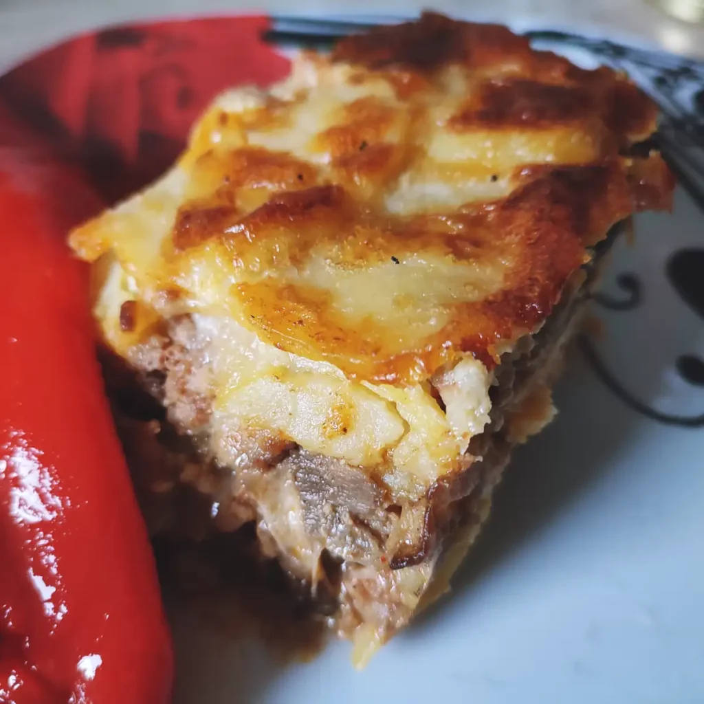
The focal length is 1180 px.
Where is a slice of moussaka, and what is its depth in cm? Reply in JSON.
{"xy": [366, 299], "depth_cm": 16.8}
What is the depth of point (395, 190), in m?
0.19
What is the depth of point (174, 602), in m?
0.19
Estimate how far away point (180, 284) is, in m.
0.18
